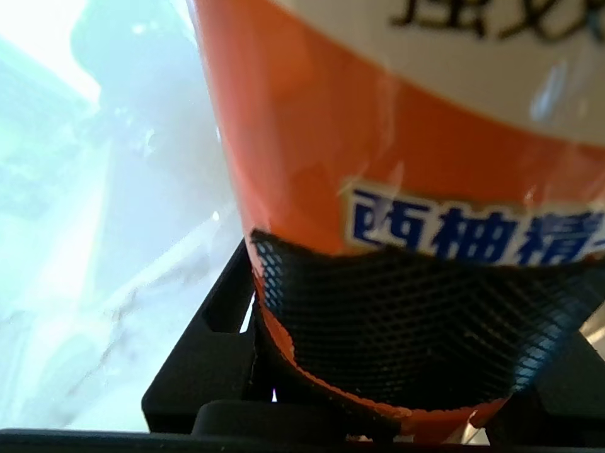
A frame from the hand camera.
I'd like the distance from the camera to the spot at pixel x=225, y=392. Use millimetres.
Answer:
75 millimeters
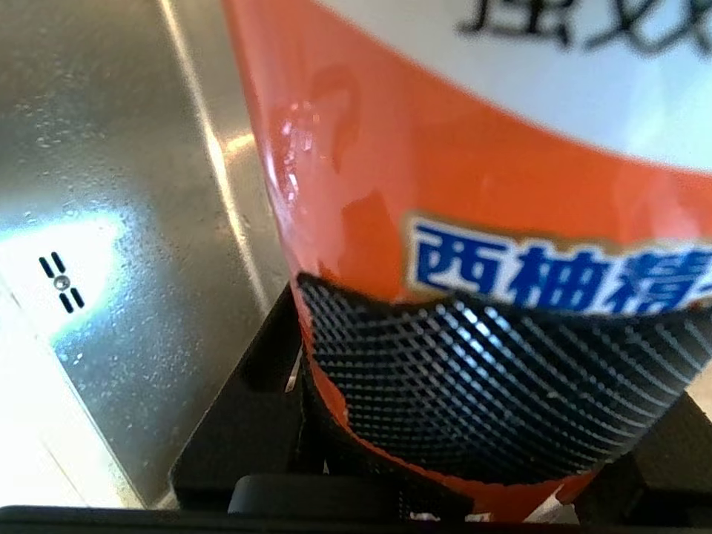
I'd like the distance from the camera to the spot at pixel x=234, y=122. Use millimetres.
Answer:
420 millimeters
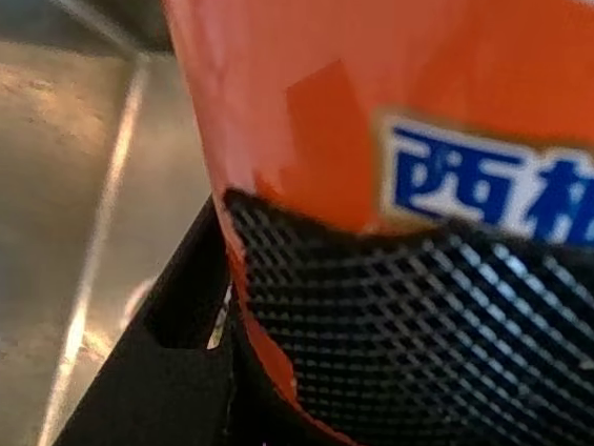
I'd like the distance from the camera to the spot at pixel x=21, y=8. Use millimetres.
Answer:
474 millimeters
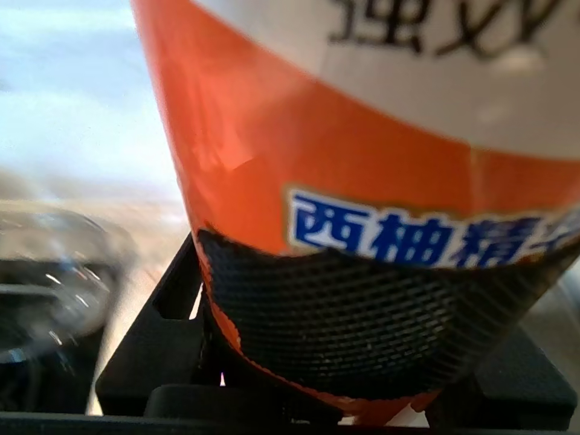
I'd like the distance from the camera to the spot at pixel x=25, y=275. Use millimetres.
Answer:
446 millimeters
